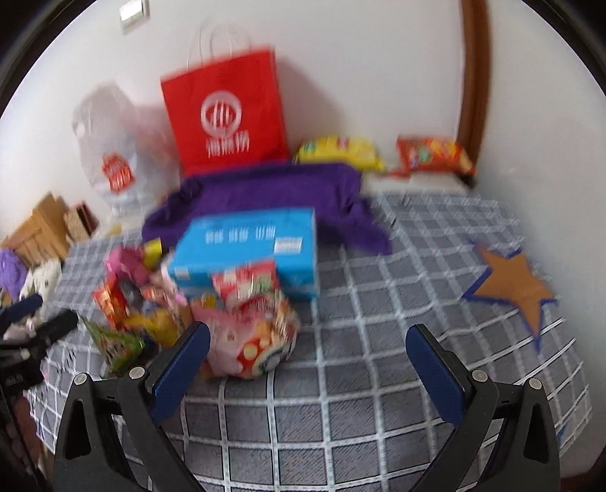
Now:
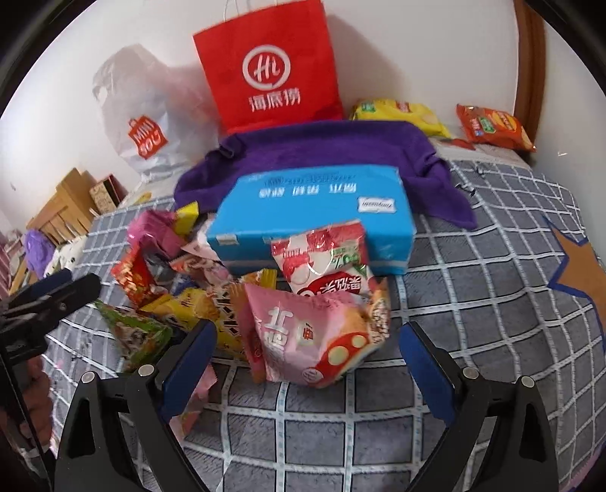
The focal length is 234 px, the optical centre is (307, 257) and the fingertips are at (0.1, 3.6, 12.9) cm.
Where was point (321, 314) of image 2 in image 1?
[242, 326]
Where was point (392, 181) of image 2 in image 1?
[305, 226]
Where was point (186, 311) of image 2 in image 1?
[153, 325]
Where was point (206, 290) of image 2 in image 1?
[167, 310]
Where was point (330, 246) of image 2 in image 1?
[251, 279]
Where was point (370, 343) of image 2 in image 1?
[272, 345]
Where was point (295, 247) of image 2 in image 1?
[228, 279]
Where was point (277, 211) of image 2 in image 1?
[217, 252]
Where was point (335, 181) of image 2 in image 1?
[260, 227]
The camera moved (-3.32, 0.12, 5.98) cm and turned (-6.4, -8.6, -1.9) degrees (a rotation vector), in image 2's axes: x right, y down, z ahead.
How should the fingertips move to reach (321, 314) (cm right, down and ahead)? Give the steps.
Same point in image 1: (242, 326)
Lens distortion: too large to triangulate
Depth by eye ≈ 11.6 cm
Right of the camera = (x − centre x) × depth ÷ focal length = (321 − 307) × 11.6 ÷ 234 = 0.7 cm
Down from the camera = (y − centre y) × depth ÷ focal length = (314 − 257) × 11.6 ÷ 234 = 2.8 cm
Offset = (right, down, depth) − fingertips = (0.7, 2.8, 11.6) − (0.1, 3.6, 12.9) = (0.6, -0.8, -1.3) cm
Between the fingers? maybe
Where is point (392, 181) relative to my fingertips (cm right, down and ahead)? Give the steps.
Same point in image 1: (305, 226)
Lens distortion: too large to triangulate
Depth by eye ≈ 17.1 cm
Right of the camera ≈ 6.8 cm
Down from the camera ≈ -6.1 cm
Offset = (right, down, depth) − fingertips = (6.8, -6.1, 17.1) − (0.1, 3.6, 12.9) = (6.7, -9.7, 4.2) cm
Between the fingers? no
